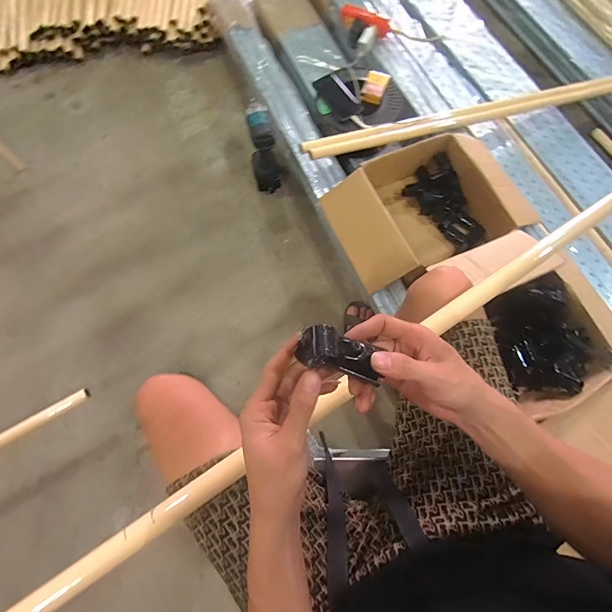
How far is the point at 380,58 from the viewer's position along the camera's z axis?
1.076 meters

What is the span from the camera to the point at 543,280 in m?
0.813

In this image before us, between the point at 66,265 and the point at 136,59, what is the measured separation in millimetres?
803

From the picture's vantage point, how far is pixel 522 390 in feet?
2.731

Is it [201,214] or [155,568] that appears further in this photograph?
[201,214]

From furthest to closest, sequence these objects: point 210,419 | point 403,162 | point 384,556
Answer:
point 403,162
point 210,419
point 384,556

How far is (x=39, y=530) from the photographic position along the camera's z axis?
0.824 meters

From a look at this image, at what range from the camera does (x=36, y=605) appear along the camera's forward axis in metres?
0.349

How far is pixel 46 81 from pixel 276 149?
2.819 feet

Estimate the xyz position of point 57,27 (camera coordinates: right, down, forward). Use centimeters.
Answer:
(-84.7, -95.0, 120.3)

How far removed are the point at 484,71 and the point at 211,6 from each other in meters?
0.932

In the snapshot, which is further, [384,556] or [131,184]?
[131,184]

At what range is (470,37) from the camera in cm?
118.5

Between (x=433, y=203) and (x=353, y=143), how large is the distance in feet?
0.892

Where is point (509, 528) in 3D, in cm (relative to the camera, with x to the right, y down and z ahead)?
(22.9, 25.1, 39.7)

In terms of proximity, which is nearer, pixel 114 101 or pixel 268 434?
pixel 268 434

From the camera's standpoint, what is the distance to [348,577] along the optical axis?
1.264ft

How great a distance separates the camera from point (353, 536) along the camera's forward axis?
0.443m

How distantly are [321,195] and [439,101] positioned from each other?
1.560 feet

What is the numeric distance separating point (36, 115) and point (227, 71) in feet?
2.141

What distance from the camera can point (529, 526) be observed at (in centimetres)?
40.1

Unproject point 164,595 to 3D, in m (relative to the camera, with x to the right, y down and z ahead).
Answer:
(-0.322, 0.657, 0.801)

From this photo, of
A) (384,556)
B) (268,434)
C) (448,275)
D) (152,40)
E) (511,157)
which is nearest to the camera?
(268,434)
